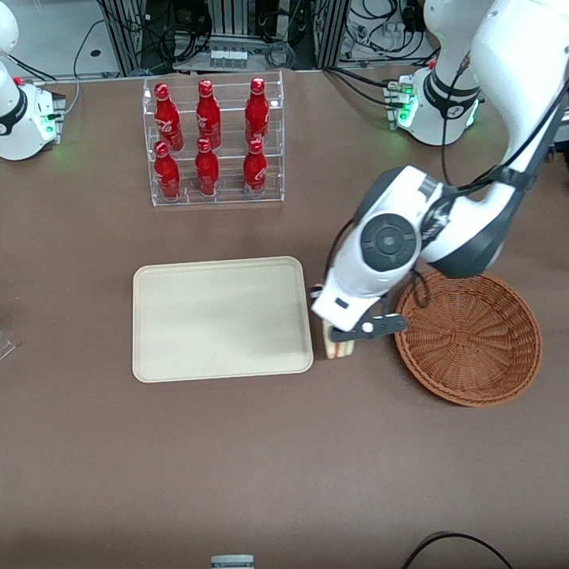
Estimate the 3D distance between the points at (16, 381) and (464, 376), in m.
0.922
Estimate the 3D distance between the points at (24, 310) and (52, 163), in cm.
39.1
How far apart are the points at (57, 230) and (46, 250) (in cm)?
5.8
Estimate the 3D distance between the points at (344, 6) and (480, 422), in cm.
161.1
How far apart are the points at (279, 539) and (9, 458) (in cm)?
55.1
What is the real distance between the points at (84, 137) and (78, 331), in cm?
52.6
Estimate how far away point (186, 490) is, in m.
0.993
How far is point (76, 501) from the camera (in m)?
0.993
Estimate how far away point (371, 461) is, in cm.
99.8
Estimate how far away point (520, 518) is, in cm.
95.1
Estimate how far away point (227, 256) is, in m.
1.175
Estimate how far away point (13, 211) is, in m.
1.252
